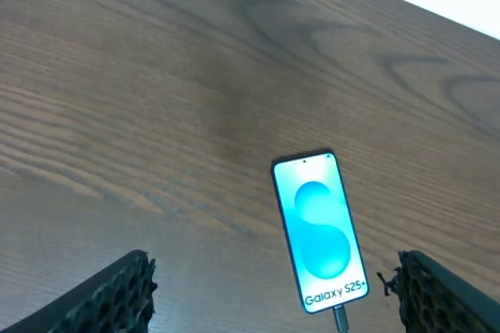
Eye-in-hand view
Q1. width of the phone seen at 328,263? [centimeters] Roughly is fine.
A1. Somewhere near 7 centimeters.

